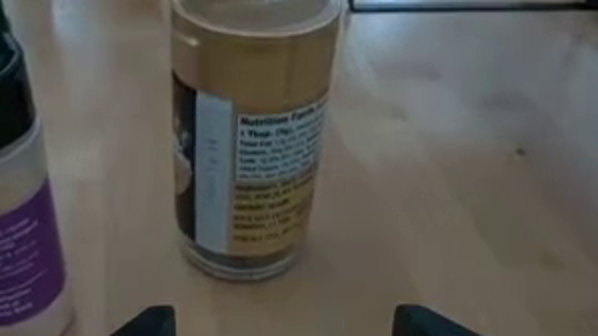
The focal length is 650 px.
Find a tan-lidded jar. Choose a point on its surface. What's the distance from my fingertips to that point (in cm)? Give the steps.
Where the fingertips would meet: at (286, 328), depth: about 10.9 cm
Tan-lidded jar: at (256, 120), depth: about 22.4 cm
Ahead = object depth - fingertip depth = 22.4 - 10.9 = 11.5 cm
Right of the fingertips: about 0.1 cm
Down from the fingertips: about -5.2 cm
Distance = sqrt(ahead^2 + right^2 + down^2) = sqrt(11.5^2 + 0.1^2 + (-5.2)^2) = 12.6 cm
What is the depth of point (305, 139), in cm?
23.6
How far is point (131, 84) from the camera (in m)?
0.398
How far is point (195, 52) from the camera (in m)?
0.215
